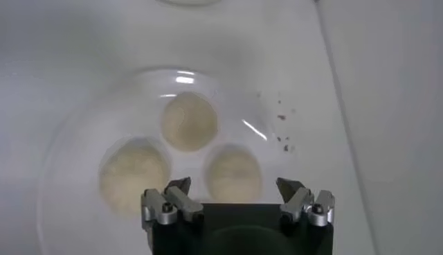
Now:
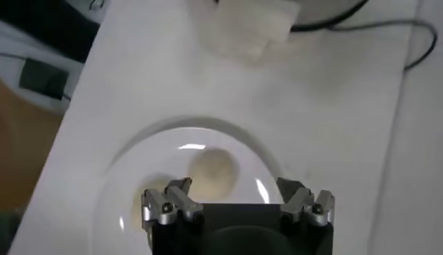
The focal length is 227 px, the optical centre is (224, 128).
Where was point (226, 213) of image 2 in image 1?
on the gripper
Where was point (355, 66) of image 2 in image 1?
out of view
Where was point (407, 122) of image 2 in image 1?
[354, 39]
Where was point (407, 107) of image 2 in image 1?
[350, 26]
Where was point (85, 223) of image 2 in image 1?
[32, 210]
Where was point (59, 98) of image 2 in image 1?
out of view
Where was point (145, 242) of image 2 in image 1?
[123, 212]
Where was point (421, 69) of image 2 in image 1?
out of view
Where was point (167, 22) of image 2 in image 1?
out of view
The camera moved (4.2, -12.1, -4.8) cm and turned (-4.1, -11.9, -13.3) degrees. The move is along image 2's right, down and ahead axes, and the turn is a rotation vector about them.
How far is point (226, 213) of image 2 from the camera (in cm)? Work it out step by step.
Same point in image 1: it moves with the camera, so can't triangulate
Depth ~ 15.3 cm
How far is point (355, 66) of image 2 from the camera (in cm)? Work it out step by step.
Same point in image 1: out of view, so can't triangulate
Depth ~ 42.3 cm
